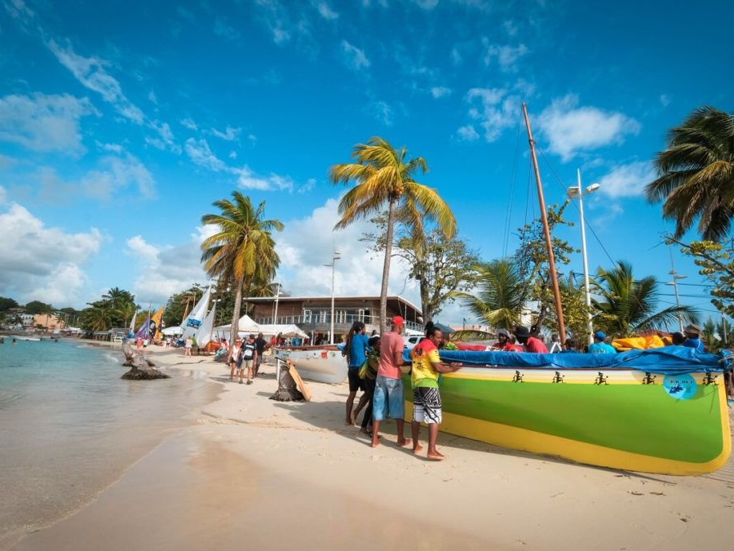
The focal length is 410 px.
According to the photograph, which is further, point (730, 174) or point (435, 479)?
point (730, 174)

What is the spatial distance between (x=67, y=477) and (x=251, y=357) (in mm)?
10405

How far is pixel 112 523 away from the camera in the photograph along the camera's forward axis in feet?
10.5

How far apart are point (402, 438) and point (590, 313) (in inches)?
488

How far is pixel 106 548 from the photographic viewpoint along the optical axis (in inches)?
111

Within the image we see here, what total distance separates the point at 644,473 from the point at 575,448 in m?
0.71

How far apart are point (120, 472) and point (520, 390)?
15.8 ft

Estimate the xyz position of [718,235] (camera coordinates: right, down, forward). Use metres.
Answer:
(16.26, -1.85, 18.81)

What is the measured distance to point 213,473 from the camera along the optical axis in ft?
14.7

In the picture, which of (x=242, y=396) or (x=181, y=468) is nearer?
(x=181, y=468)

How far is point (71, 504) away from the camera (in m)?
3.58

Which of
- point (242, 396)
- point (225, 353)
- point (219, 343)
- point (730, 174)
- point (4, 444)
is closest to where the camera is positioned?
point (4, 444)

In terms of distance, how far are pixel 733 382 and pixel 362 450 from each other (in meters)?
10.3

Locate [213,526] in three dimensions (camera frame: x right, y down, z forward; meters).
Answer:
(-1.20, 1.95, 3.15)

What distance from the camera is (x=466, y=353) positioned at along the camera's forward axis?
5.73 metres

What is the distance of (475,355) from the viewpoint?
5625mm

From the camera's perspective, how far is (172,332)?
170 feet

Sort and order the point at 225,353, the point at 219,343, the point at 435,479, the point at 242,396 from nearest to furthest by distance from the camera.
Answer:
the point at 435,479, the point at 242,396, the point at 225,353, the point at 219,343

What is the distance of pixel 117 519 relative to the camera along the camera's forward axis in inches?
129

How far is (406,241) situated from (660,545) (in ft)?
70.5

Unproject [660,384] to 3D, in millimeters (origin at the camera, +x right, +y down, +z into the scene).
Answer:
(3124, 1156, 4337)

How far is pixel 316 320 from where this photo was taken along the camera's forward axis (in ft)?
133

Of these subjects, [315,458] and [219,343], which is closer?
[315,458]
